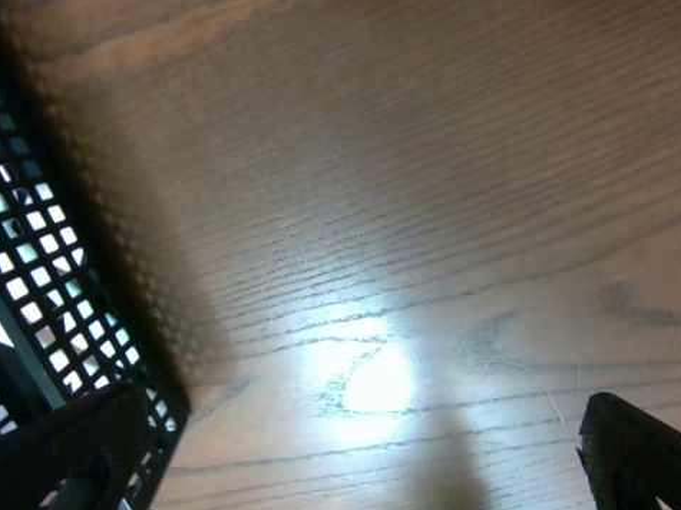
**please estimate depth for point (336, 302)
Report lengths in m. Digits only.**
0.265

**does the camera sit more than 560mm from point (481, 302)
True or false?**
false

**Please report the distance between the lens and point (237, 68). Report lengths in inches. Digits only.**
9.1

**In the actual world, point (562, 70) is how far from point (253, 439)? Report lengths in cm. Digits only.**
27.6

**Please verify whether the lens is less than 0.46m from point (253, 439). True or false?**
true

